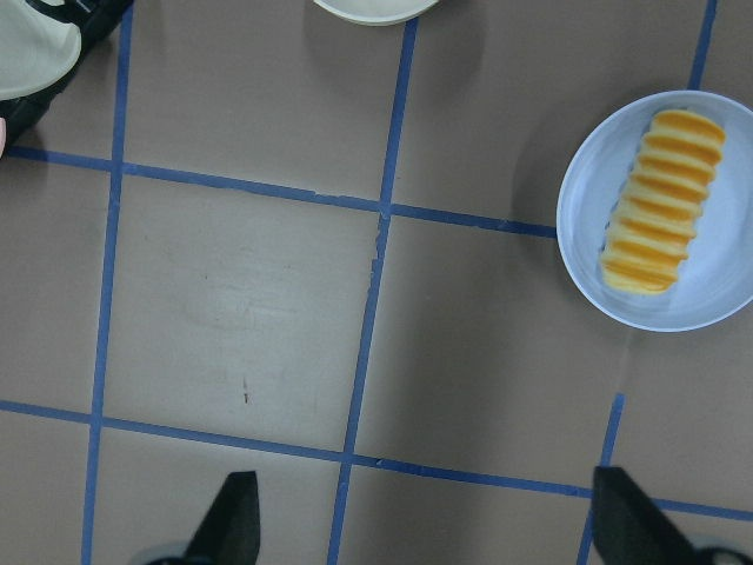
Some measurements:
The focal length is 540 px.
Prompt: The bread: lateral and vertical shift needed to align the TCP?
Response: right 8.0 inches; up 2.7 inches

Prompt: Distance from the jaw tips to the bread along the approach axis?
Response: 11.2 inches

